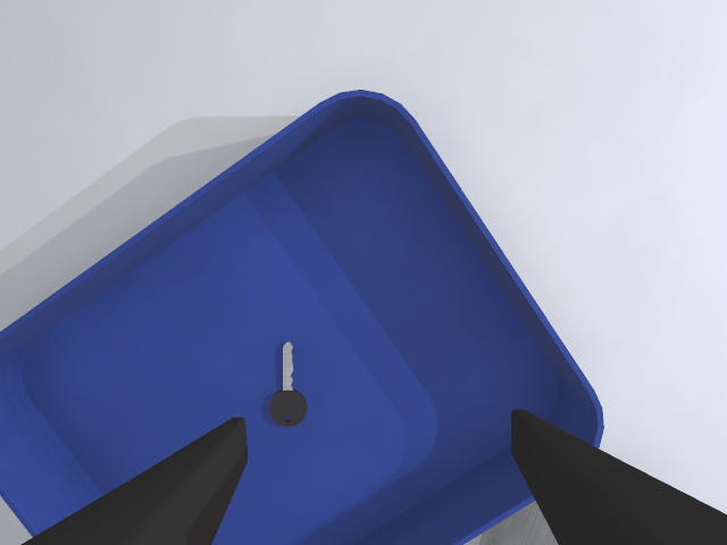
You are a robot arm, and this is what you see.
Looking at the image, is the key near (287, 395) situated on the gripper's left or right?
Left
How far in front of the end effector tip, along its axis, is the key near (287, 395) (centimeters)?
Approximately 15.8 cm
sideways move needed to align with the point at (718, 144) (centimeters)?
Right: 19.9 cm
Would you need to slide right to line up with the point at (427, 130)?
Yep
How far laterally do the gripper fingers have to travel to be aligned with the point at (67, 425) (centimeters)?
Left: 19.2 cm
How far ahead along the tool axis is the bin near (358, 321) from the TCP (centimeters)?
Approximately 16.2 cm
